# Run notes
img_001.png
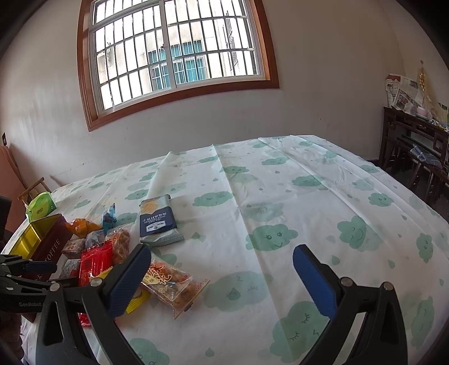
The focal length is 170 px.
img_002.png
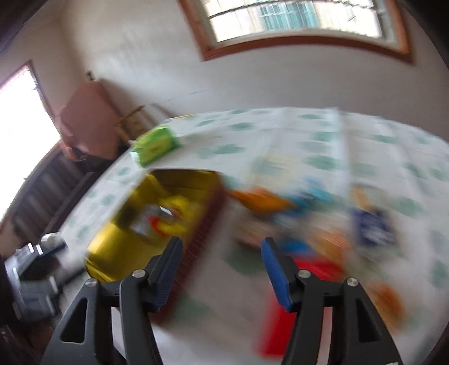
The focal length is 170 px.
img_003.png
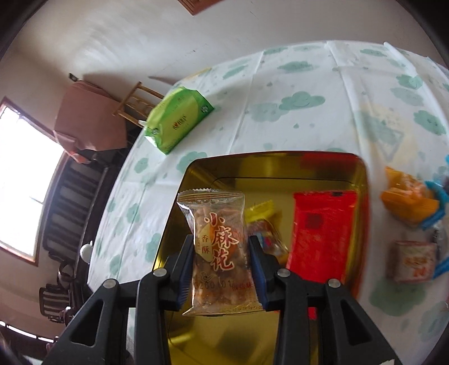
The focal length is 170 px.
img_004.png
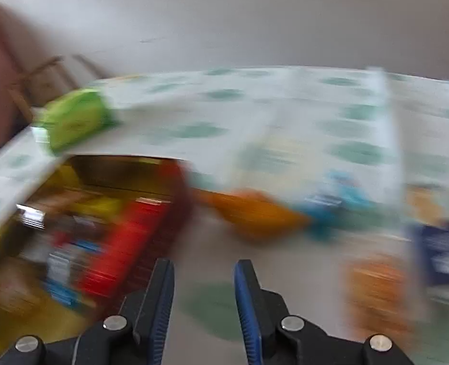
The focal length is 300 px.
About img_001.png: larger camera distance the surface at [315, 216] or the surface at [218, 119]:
the surface at [218, 119]
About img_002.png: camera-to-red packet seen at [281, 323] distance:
12.3 cm
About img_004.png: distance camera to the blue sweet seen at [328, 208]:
22.9 cm
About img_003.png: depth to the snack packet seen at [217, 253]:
10.6 cm
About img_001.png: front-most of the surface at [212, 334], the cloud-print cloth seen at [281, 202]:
the surface at [212, 334]
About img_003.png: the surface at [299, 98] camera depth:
20.6 cm
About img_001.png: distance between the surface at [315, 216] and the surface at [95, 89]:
174.7 cm
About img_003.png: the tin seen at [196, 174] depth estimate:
19.5 cm
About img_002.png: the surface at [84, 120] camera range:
147.9 cm
